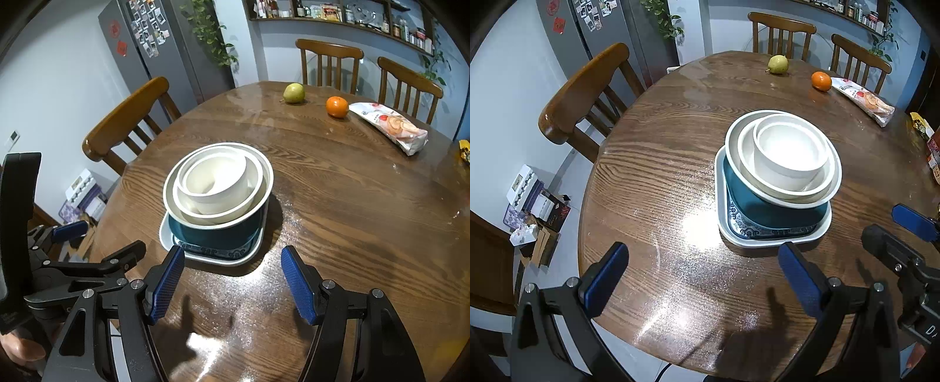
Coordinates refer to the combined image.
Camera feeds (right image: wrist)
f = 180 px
The segment joining the nested bowls located at (789,155) and the white square plate located at (722,223) has a length of 10 cm.
Comparing the spot at (572,243) with the spot at (770,132), the object at greater depth is the spot at (572,243).
Taking depth into account, the spot at (782,116) and the spot at (723,296) are 21 cm apart.
The range from the camera to the nested bowls located at (789,155) is 17 cm.
distance from the spot at (572,243) to the spot at (848,284) is roughly 142 cm
